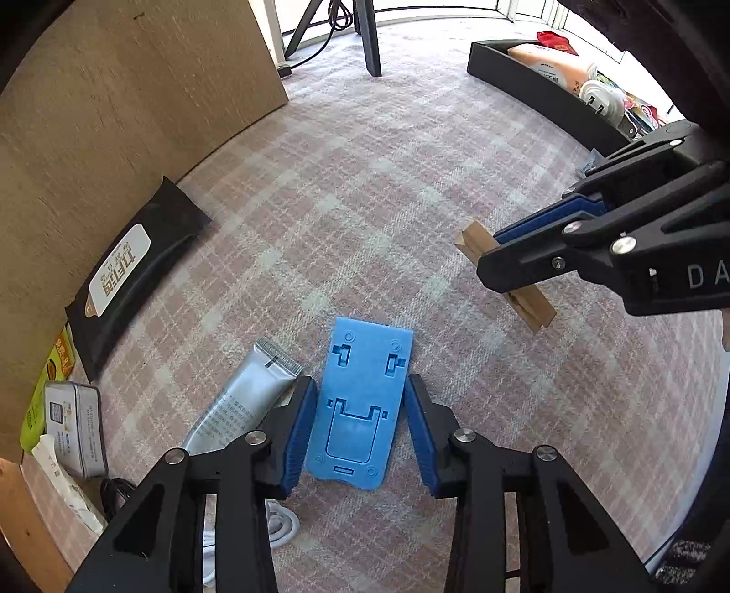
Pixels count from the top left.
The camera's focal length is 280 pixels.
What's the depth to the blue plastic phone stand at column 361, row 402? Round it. 11 centimeters
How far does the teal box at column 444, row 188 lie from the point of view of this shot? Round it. no teal box in view
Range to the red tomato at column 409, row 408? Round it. not in frame
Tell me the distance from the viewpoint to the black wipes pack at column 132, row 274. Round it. 12 centimeters
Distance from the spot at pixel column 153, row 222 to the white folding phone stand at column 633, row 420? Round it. no white folding phone stand in view
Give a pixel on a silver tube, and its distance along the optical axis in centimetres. column 242, row 406, 11 centimeters
